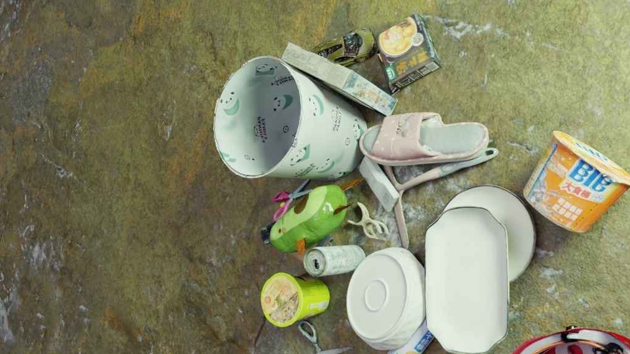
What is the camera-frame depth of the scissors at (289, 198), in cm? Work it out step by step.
Edge pixels: (275, 212), (309, 180)
Actual span across the line of sight ~ 10.7 cm
Span in the image = sqrt((309 - 275)**2 + (212 - 180)**2) = 47 px
Focal length ~ 570 px
Depth = focal length * actual span / span in the image = 570 * 10.7 / 47 = 129.8 cm
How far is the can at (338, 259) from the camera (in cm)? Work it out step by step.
Edge pixels: (303, 261), (365, 257)
Actual span across the line of sight ~ 12.7 cm
Span in the image = sqrt((365 - 303)**2 + (261 - 257)**2) = 62 px
Depth = focal length * actual span / span in the image = 570 * 12.7 / 62 = 116.8 cm
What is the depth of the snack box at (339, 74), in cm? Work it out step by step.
Edge pixels: (285, 48), (393, 108)
Actual span across the line of sight ~ 25.3 cm
Span in the image = sqrt((393 - 285)**2 + (108 - 48)**2) = 124 px
Depth = focal length * actual span / span in the image = 570 * 25.3 / 124 = 116.3 cm
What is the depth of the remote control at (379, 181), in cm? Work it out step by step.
Edge pixels: (362, 160), (394, 204)
Actual span across the line of sight ~ 11.5 cm
Span in the image = sqrt((394 - 362)**2 + (204 - 160)**2) = 54 px
Depth = focal length * actual span / span in the image = 570 * 11.5 / 54 = 121.4 cm
